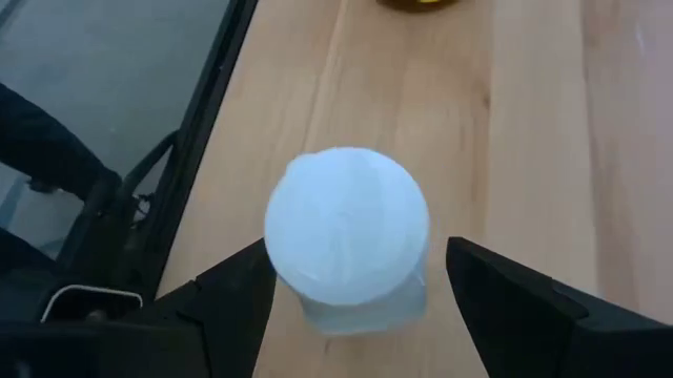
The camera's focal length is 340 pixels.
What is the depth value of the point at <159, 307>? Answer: 0.063 m
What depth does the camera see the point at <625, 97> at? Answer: 0.170 m
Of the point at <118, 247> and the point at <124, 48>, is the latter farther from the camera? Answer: yes
